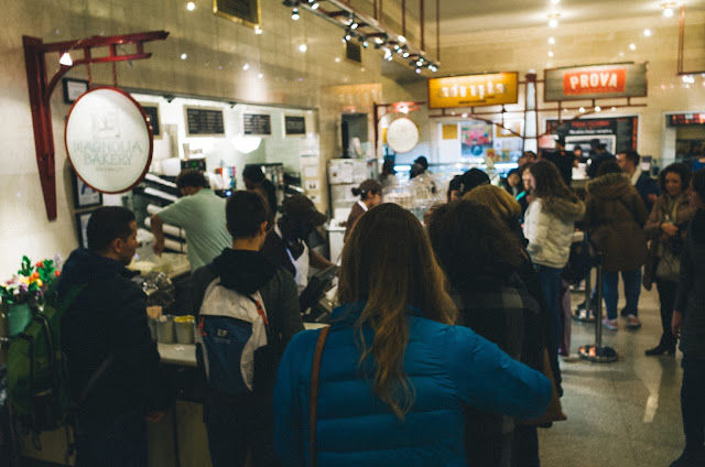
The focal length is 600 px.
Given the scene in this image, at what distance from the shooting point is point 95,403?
2639 millimetres

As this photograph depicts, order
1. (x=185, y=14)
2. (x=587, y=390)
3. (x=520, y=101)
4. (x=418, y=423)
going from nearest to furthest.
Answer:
1. (x=418, y=423)
2. (x=587, y=390)
3. (x=185, y=14)
4. (x=520, y=101)

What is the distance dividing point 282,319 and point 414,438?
3.76 feet

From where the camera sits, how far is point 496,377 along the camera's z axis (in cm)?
148

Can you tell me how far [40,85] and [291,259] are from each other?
1997 mm

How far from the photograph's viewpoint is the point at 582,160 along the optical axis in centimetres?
1238

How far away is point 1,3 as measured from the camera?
144 inches

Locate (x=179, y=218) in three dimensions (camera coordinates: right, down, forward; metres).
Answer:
(-1.36, -0.12, 4.69)

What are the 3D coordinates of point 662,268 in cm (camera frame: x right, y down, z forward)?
(253, 28, 485)

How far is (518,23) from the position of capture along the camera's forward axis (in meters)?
12.6

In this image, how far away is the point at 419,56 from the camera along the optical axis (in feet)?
29.1

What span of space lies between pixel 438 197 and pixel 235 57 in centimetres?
280

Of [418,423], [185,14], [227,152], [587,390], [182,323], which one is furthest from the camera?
[227,152]

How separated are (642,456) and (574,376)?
126 cm

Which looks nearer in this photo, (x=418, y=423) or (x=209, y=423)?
(x=418, y=423)

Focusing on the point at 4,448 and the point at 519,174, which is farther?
the point at 519,174

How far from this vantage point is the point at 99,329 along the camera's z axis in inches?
101

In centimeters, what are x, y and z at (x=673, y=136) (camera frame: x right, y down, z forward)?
(681, -207, 1263)

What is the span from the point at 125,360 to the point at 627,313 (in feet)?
17.4

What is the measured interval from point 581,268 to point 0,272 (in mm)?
4349

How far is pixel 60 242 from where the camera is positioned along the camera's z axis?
422 cm

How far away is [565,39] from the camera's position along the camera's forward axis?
1308cm

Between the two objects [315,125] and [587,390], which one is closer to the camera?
[587,390]
